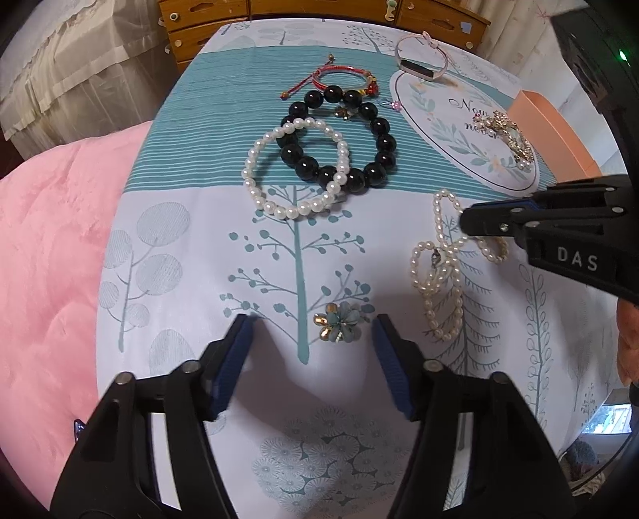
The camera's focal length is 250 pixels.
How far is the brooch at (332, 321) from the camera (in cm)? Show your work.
True size ~ 2.7 cm
Endpoints: (313, 321), (362, 321)
Size in the image = 362 - 313 = 49 px
Depth = focal length * true size / size in the image = 250 * 2.7 / 49 = 13.8 cm
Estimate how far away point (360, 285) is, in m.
0.13
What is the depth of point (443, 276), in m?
0.14
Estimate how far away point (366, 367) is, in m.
0.12
